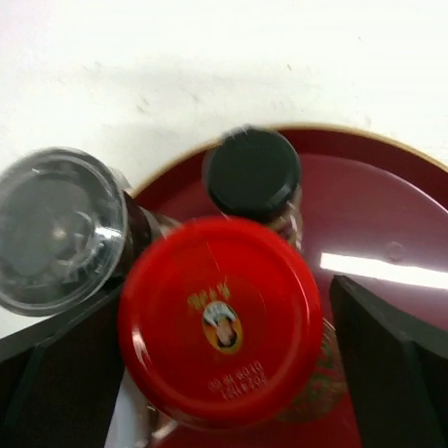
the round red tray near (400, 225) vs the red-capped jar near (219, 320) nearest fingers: The red-capped jar.
